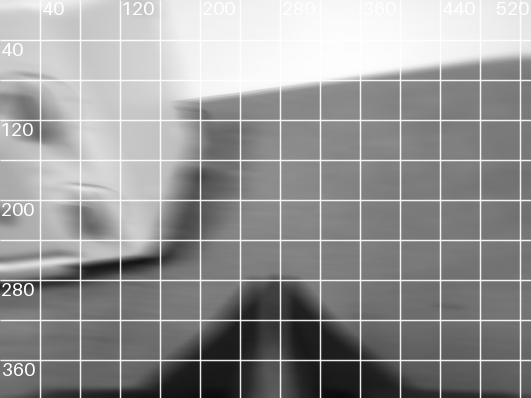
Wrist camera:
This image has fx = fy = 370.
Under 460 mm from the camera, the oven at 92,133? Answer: yes
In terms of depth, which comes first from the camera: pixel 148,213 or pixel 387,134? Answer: pixel 148,213
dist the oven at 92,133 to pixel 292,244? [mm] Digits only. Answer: 175
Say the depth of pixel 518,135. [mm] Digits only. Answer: 417
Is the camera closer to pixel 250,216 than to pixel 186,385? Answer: no
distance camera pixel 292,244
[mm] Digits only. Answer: 320
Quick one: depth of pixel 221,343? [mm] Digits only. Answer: 80
